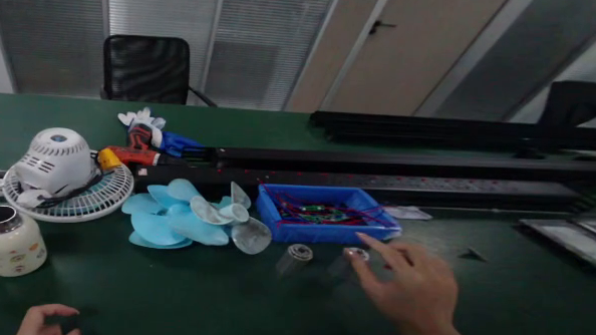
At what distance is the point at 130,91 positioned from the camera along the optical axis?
1.469m

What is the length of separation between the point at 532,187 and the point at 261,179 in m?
0.583

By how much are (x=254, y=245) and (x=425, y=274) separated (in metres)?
0.212

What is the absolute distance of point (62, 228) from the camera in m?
0.392

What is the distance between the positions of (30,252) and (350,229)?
468 millimetres

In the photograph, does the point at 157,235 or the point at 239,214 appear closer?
the point at 157,235

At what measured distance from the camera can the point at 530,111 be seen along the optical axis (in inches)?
160.03

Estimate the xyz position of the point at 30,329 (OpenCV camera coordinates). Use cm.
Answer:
(-22.8, 19.7, 20.6)

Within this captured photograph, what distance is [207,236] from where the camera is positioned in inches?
17.05

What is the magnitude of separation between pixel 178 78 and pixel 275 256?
1527 mm

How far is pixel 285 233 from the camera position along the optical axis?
51.5 cm

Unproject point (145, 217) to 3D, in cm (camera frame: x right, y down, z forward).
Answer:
(-21.7, 9.9, 42.8)

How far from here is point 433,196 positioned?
764 millimetres

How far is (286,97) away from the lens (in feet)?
11.059

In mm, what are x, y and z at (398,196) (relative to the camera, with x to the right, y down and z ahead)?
(176, 79, 726)

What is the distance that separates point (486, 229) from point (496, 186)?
0.474 feet

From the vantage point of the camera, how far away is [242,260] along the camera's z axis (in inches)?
18.23

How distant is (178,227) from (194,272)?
0.281 ft

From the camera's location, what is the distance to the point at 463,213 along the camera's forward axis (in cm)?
78.2
